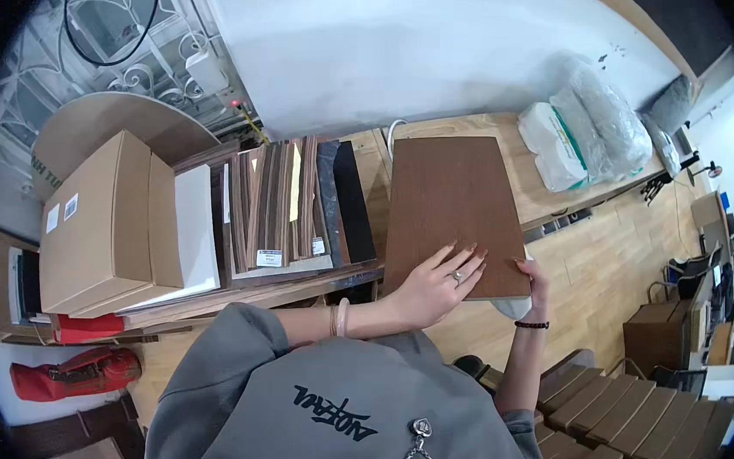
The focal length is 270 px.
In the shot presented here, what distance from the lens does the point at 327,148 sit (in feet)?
1.344

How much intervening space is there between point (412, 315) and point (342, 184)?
10.02 inches

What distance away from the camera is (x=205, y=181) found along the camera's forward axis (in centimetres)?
35.9

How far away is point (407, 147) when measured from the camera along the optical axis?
51.8cm

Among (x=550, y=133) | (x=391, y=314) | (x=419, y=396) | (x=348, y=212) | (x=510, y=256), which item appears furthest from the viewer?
(x=550, y=133)

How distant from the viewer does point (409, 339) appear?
36.2cm

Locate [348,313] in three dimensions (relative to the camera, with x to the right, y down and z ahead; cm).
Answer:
(-2.3, 10.4, 31.8)

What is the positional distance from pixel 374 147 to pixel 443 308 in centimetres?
38.3

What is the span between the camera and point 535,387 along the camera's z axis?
31.2cm

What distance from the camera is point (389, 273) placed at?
399 millimetres

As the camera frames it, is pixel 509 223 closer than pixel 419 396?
No

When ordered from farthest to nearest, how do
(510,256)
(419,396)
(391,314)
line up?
(510,256)
(391,314)
(419,396)

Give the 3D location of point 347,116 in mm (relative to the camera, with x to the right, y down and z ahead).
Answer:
(-42, -245, 540)

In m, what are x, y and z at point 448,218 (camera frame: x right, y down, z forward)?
(0.130, -0.018, 0.413)

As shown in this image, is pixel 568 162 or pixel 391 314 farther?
pixel 568 162

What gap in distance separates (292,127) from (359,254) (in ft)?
1.034

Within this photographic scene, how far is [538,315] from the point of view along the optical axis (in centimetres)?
34.2

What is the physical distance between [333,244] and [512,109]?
23.36 inches

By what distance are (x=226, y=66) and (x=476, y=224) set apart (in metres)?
0.520

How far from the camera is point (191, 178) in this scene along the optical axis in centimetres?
35.5

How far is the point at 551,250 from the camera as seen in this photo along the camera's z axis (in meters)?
1.538

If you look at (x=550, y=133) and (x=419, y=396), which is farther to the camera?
(x=550, y=133)

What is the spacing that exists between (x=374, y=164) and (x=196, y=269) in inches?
15.73
